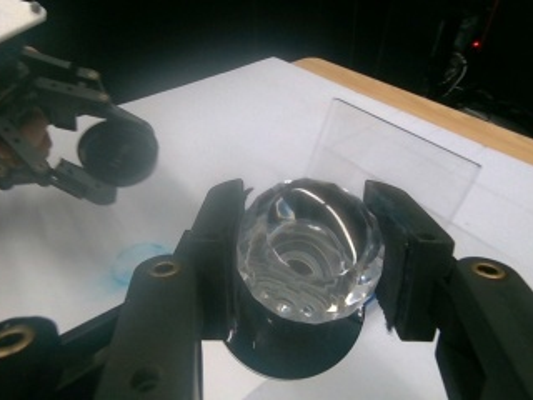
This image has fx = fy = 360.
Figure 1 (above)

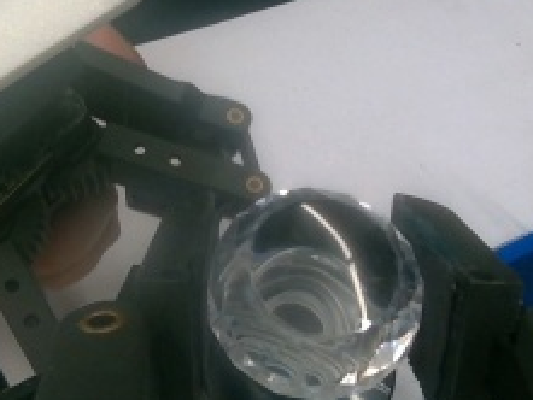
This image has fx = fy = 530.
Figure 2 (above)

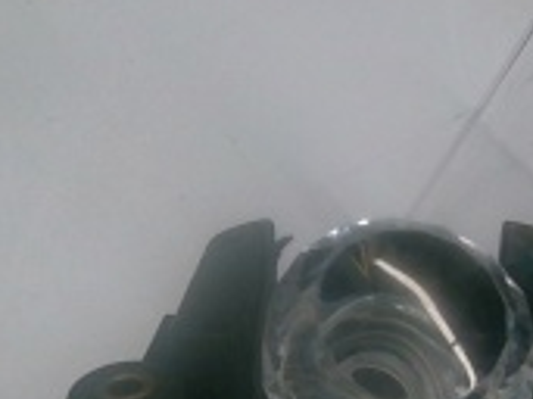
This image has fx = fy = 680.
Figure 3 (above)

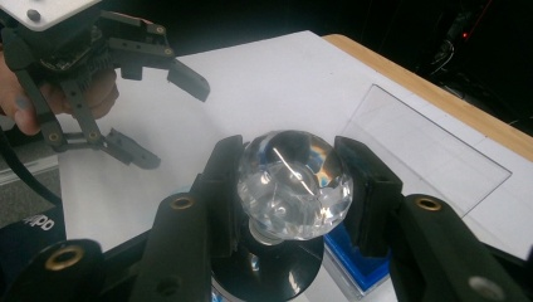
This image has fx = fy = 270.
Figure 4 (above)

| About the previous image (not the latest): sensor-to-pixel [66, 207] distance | 0.236 meters |
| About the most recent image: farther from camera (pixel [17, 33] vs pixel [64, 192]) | Pixel [64, 192] |
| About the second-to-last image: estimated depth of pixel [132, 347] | 0.204 meters |
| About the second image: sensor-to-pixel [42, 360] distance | 0.119 meters |
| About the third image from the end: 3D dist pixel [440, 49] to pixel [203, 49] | 0.184 meters |
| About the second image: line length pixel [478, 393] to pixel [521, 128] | 0.293 meters |
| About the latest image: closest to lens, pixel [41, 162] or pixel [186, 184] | Pixel [186, 184] |
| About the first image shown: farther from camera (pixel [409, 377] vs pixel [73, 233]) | Pixel [73, 233] |
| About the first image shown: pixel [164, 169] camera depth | 0.404 meters |
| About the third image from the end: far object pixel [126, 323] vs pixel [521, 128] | Pixel [521, 128] |
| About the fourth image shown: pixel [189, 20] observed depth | 1.040 meters |
